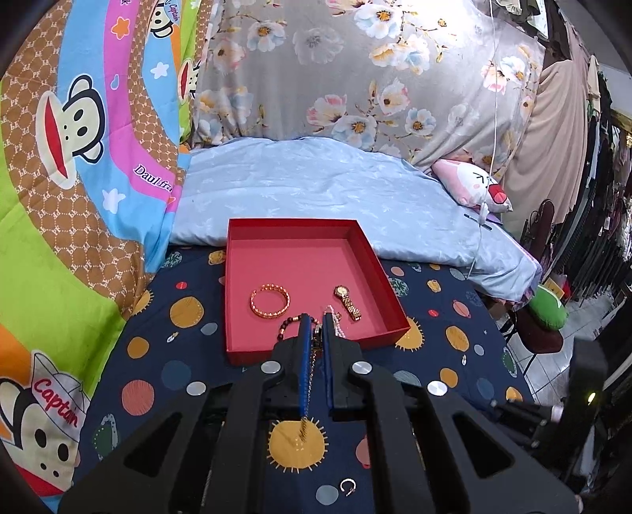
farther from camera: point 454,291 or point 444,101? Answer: point 444,101
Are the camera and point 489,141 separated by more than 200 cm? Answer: no
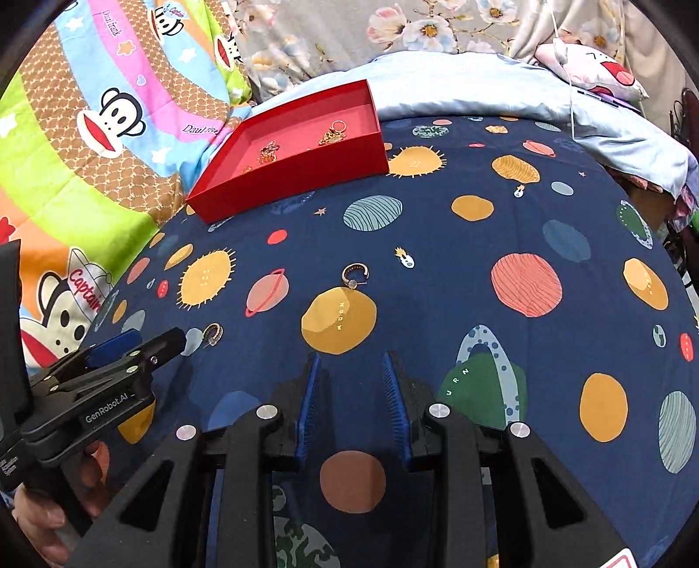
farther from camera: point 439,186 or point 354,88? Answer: point 354,88
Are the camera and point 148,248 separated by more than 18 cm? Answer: yes
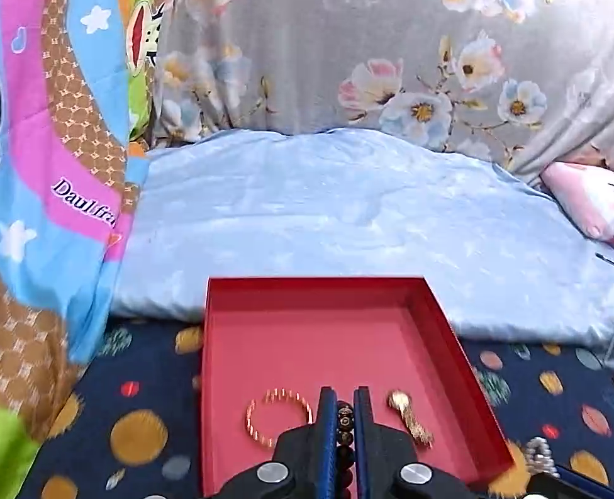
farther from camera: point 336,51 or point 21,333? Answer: point 336,51
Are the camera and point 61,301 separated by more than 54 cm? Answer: no
